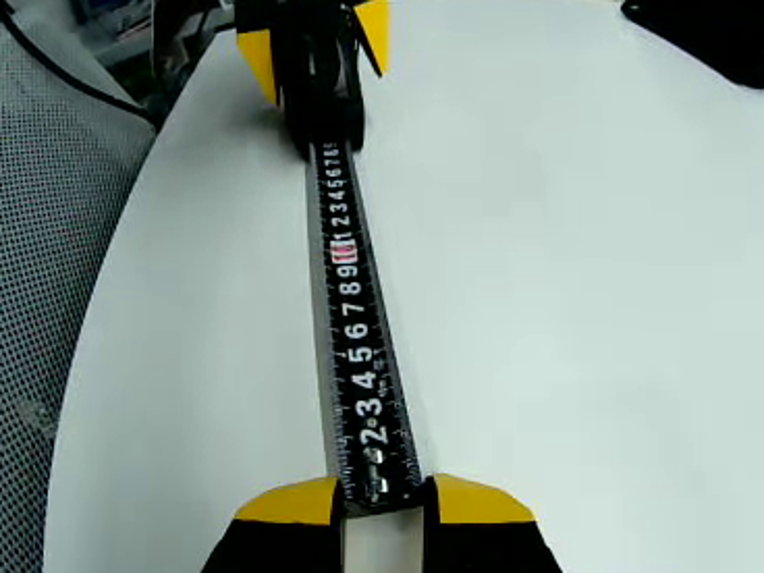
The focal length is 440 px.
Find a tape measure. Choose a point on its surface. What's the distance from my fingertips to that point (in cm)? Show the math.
Where the fingertips would meet: at (396, 461), depth ≈ 12.5 cm
Tape measure: at (376, 466), depth ≈ 11.8 cm
Forward = object depth − fingertip depth = 11.8 − 12.5 = -0.7 cm
Right of the fingertips ≈ -0.6 cm
Down from the fingertips ≈ -0.2 cm
Distance = √(forward² + right² + down²) = √((-0.7)² + (-0.6)² + (-0.2)²) = 0.9 cm
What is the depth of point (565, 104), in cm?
28.1
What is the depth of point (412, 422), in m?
0.140
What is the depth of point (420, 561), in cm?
10.8
